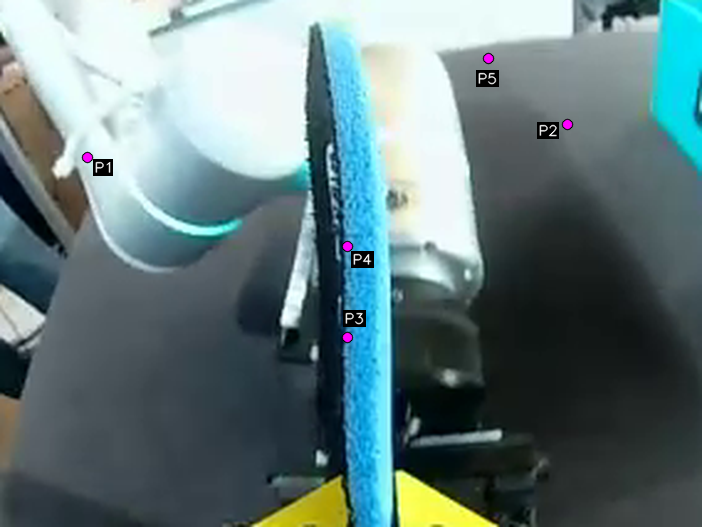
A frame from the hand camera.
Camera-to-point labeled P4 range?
Roughly 8.5 centimetres

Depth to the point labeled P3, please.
Roughly 8.7 centimetres

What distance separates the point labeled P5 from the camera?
Roughly 62.8 centimetres

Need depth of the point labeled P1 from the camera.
Roughly 31.3 centimetres

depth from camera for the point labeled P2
Roughly 49.2 centimetres

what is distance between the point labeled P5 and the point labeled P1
Roughly 51.3 centimetres

